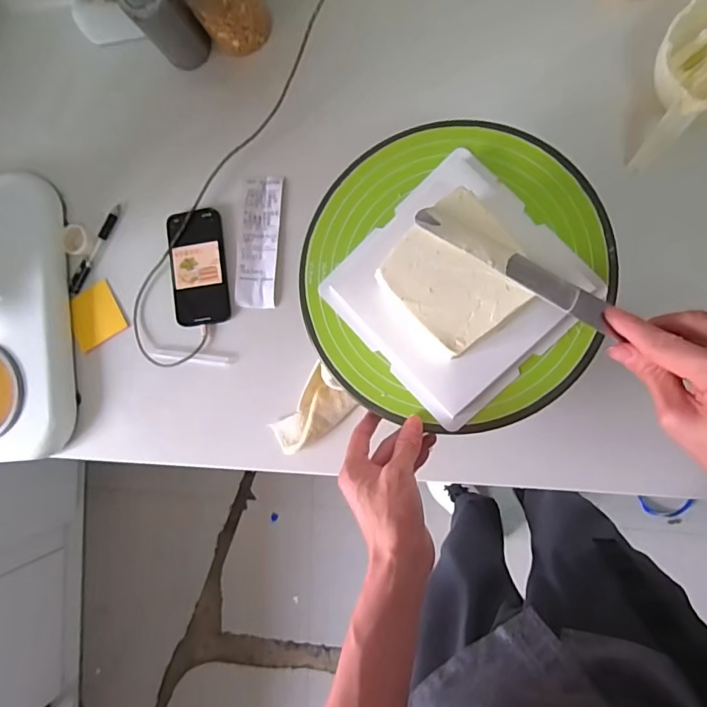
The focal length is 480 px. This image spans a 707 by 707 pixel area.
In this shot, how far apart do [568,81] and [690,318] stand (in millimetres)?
457

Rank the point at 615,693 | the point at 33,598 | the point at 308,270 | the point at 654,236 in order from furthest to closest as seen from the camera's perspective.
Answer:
the point at 33,598 → the point at 654,236 → the point at 308,270 → the point at 615,693

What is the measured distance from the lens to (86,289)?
675 millimetres

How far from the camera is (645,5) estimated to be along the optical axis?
54.8 cm

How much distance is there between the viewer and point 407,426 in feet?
1.467

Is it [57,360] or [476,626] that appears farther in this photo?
[57,360]

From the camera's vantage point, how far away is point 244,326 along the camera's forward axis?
0.627 metres

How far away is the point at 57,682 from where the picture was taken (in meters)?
1.399

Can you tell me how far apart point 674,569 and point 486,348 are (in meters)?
1.165

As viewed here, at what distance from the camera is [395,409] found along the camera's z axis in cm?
45.8

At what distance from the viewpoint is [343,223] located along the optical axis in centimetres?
47.2

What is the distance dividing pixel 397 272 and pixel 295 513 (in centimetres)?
121.0

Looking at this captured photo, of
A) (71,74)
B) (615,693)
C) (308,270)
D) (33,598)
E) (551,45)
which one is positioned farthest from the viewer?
(33,598)

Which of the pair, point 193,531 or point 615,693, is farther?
point 193,531

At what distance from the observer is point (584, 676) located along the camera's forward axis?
0.379m

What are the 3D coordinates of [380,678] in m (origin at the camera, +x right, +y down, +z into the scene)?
(0.020, 0.231, 0.334)

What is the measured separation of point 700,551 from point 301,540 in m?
1.055

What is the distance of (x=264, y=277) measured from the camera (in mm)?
623

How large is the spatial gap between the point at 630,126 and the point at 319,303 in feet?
1.428

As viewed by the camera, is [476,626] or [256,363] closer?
[476,626]

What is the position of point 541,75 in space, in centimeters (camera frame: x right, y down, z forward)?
(25.0, -36.8, 62.9)

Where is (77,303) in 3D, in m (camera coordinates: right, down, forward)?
(-0.379, -0.069, 0.674)

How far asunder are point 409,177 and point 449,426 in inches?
9.48
